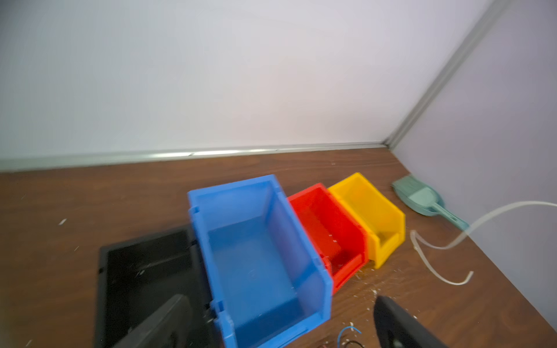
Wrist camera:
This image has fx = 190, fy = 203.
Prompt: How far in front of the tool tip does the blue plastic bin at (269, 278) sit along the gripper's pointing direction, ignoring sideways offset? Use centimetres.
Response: 19.4 centimetres

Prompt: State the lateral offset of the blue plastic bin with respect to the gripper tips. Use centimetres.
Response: 1.7 centimetres to the left

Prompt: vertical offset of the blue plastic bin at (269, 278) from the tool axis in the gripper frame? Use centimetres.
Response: 21.6 centimetres down

